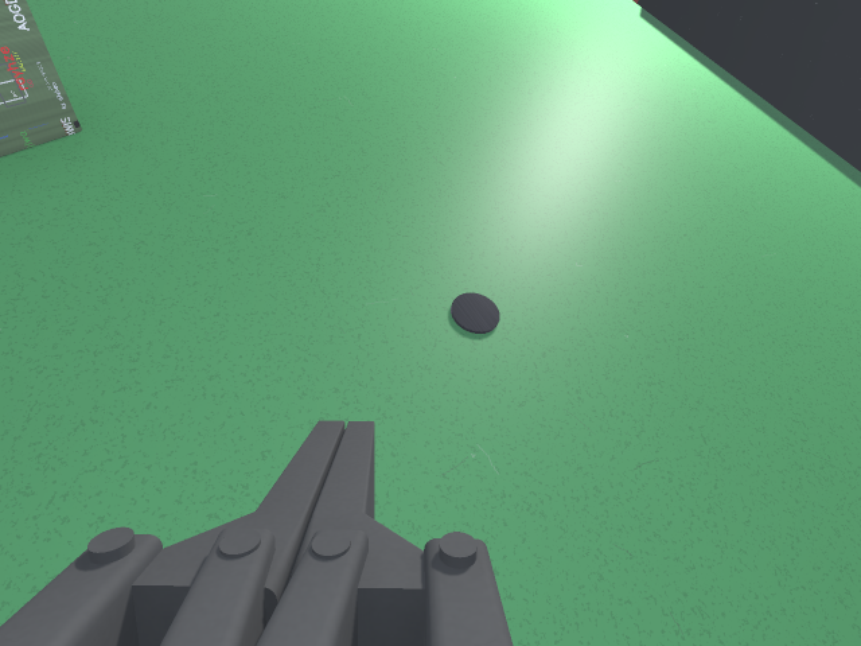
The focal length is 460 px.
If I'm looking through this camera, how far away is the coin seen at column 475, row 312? The scene depth at the coin seen at column 475, row 312 is 228 mm.
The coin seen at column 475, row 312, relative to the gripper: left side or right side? To line up with the coin seen at column 475, row 312, the gripper must shift right.
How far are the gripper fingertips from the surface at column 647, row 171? The gap between the jaw tips and the surface at column 647, row 171 is about 351 mm.
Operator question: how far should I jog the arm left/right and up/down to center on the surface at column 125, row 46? The horizontal and vertical correction to target the surface at column 125, row 46 is 193 mm to the left and 176 mm up.
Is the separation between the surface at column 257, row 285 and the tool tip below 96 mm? No
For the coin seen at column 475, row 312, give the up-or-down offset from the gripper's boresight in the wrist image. The TCP, moving up or down in the tool frame to center on the coin seen at column 475, row 312, needs to go 9 mm up.
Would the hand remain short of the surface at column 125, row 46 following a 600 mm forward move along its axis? No
